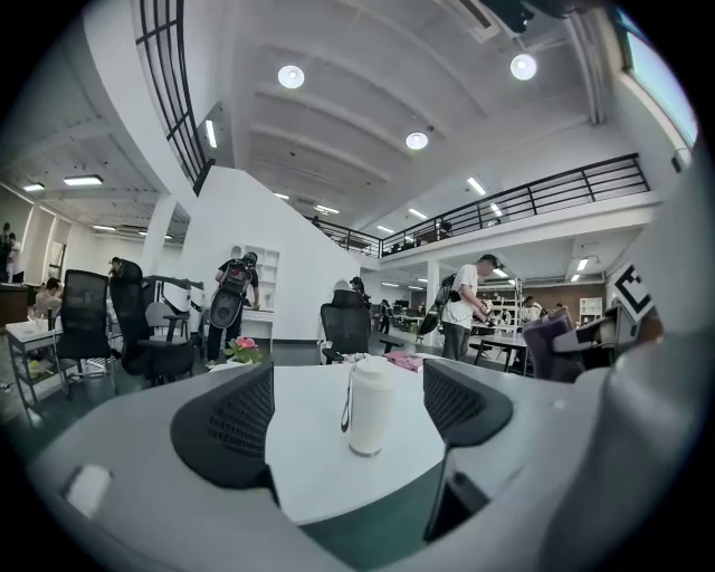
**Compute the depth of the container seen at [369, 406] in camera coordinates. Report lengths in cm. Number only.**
25.3

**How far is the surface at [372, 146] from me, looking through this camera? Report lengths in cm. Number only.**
467.8

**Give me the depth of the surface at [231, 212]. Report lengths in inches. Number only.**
113.2

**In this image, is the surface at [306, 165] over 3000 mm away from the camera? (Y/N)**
Y.

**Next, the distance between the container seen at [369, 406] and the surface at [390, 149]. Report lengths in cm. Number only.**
656.3

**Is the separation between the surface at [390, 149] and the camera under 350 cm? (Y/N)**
N.

